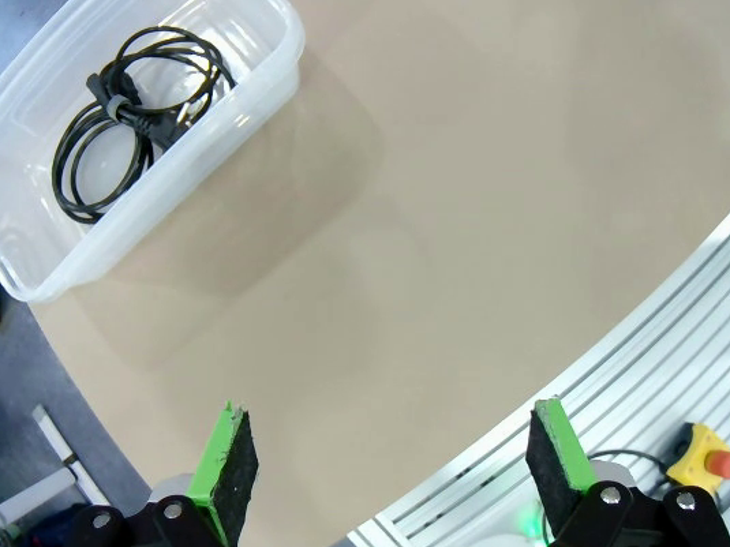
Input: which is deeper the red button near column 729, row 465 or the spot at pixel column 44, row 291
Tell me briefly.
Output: Probably the red button near column 729, row 465.
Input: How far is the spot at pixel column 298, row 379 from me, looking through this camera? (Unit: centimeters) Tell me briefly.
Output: Roughly 44.5 cm from the viewpoint.
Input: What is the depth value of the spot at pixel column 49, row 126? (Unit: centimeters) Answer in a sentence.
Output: The spot at pixel column 49, row 126 sits about 43.9 cm away.
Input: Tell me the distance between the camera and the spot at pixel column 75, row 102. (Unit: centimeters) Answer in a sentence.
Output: That's 44.3 cm.
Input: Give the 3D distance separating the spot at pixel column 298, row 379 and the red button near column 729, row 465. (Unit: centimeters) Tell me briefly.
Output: About 52.2 cm, straight-line.
